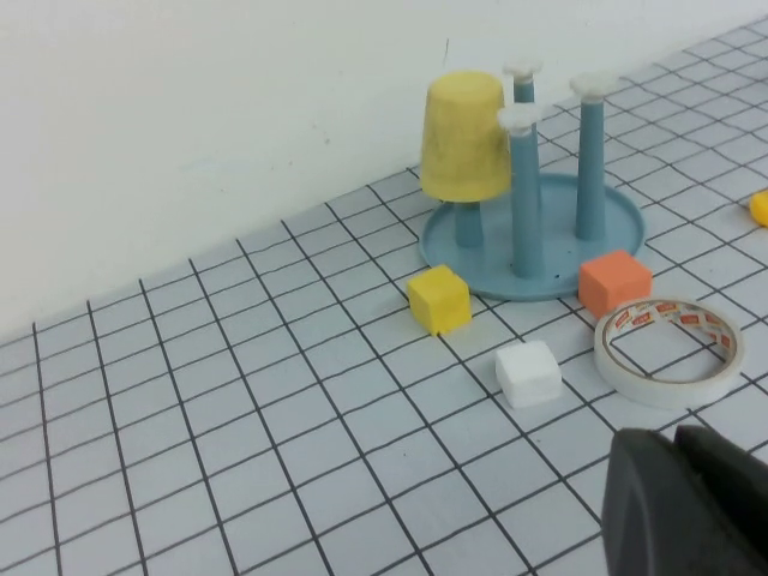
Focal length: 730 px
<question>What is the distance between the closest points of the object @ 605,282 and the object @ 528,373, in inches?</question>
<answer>2.6</answer>
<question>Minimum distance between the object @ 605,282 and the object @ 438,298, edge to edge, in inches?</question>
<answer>3.2</answer>
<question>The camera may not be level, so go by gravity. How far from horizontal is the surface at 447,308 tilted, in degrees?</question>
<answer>86</answer>
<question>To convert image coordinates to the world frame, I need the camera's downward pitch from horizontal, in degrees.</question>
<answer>36</answer>
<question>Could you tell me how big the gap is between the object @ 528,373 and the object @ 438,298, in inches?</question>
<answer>2.6</answer>
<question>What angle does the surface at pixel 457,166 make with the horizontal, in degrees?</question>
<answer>84</answer>
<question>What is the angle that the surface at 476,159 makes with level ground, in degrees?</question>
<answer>85</answer>
